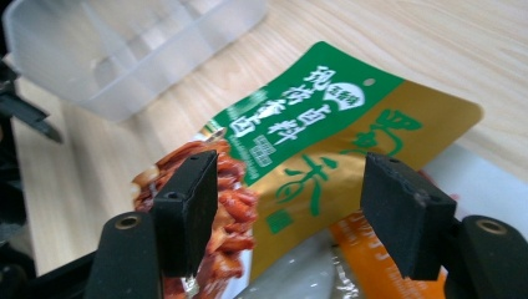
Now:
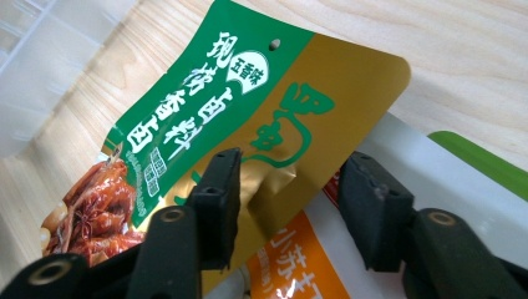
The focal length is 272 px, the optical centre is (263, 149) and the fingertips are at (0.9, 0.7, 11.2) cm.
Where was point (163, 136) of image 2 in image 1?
[267, 128]
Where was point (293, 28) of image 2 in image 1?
[386, 73]
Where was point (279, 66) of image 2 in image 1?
[374, 96]
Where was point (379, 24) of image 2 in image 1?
[445, 85]
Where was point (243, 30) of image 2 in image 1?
[340, 67]
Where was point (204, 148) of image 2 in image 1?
[310, 141]
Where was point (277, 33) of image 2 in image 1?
[371, 74]
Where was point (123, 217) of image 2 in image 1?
[234, 178]
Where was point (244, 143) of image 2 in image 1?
[346, 142]
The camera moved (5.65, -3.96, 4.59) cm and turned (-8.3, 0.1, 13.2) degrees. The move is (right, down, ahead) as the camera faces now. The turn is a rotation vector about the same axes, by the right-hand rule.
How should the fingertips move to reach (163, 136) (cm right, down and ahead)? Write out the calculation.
In image 1: (267, 128)
Lens distortion: small
With the camera's turn undone = (267, 128) rotated by (8.3, -0.1, -13.2) degrees = (257, 88)
Parallax in x = 257 - 163 = 94 px
Pixels from centre = 257 - 263 = -6 px
Depth = (focal length × move right - pixels from centre × move ahead) / parallax = (272 × 5.65 - (-6) × 4.59) / 94 = (1536.8 - (-27.54)) / 94 = 1564.34 / 94 = 16.6 cm
Right of the camera = (x - centre x) × depth / focal length = (163 - 263) × 16.6 / 272 = -6.1 cm
Down from the camera = (y - centre y) × depth / focal length = (136 - 149) × 16.6 / 272 = -0.8 cm
Offset = (right, down, depth) - fingertips = (-6.1, -0.8, 16.6) - (0.9, 0.7, 11.2) = (-7.0, -1.5, 5.4) cm
Would closing now pinch that exact spot? no
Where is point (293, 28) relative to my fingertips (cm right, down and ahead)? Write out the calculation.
In image 1: (386, 73)
Lens distortion: small
With the camera's turn undone = (386, 73) rotated by (8.3, -0.1, -13.2) degrees = (366, 0)
Parallax in x = 366 - 293 = 73 px
Pixels from centre = 366 - 263 = 103 px
Depth = (focal length × move right - pixels from centre × move ahead) / parallax = (272 × 5.65 - 103 × 4.59) / 73 = (1536.8 - 472.77) / 73 = 1064.03 / 73 = 14.6 cm
Right of the camera = (x - centre x) × depth / focal length = (293 - 263) × 14.6 / 272 = 1.6 cm
Down from the camera = (y - centre y) × depth / focal length = (28 - 149) × 14.6 / 272 = -6.5 cm
Offset = (right, down, depth) - fingertips = (1.6, -6.5, 14.6) - (0.9, 0.7, 11.2) = (0.7, -7.2, 3.4) cm
Would closing now pinch that exact spot? no
